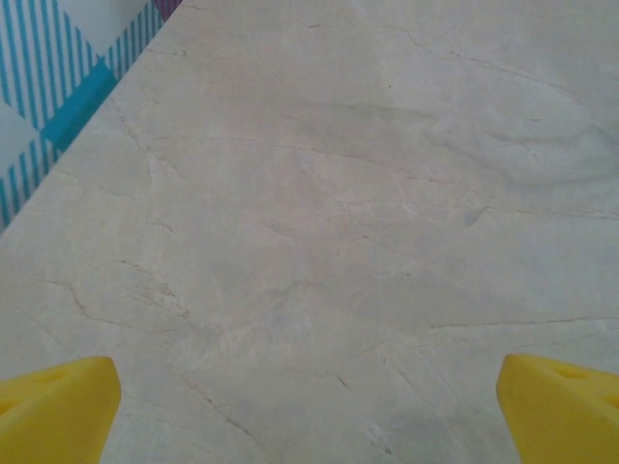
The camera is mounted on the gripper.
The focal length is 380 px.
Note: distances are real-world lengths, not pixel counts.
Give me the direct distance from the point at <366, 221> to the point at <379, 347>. Roughly 57 mm.
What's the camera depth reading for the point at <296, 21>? Roughly 267 mm.
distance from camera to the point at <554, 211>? Roughly 158 mm.
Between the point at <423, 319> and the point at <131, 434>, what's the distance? Roughly 126 mm.
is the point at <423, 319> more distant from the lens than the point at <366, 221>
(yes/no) No.
